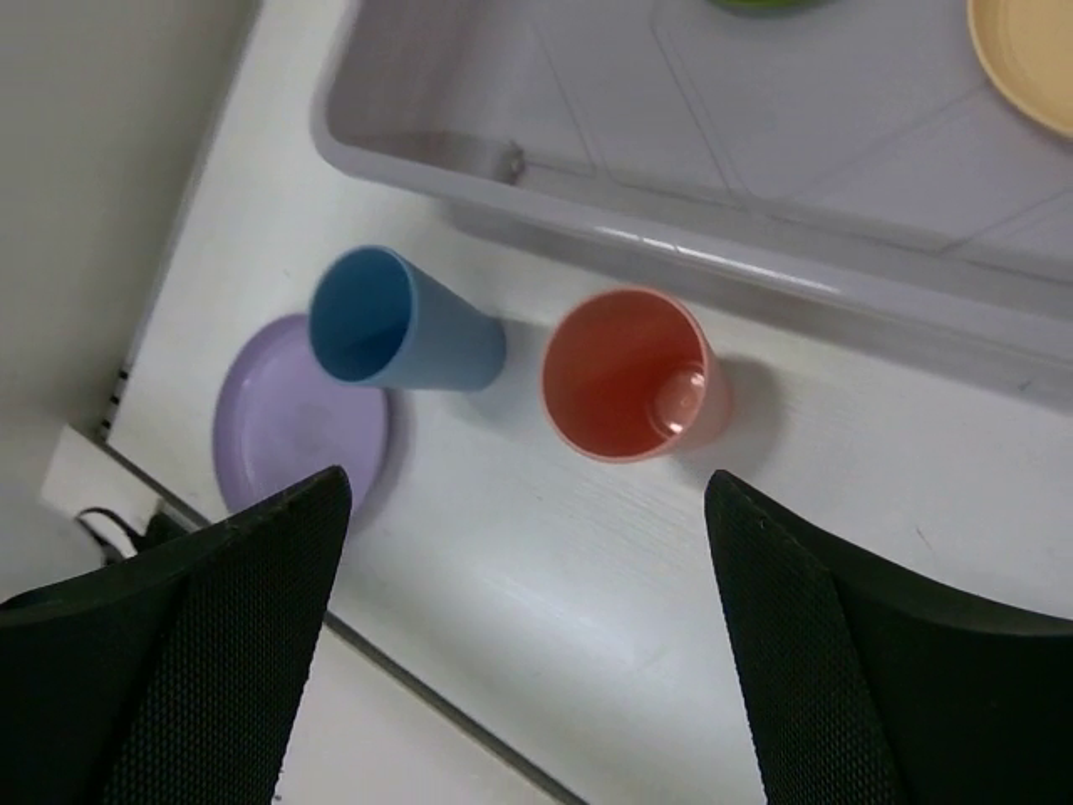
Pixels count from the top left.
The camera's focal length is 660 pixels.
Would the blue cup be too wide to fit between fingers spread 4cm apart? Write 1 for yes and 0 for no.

1

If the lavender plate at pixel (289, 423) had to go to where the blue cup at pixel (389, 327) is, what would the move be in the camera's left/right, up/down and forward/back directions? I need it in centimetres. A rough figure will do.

Right by 12cm, up by 7cm, back by 11cm.

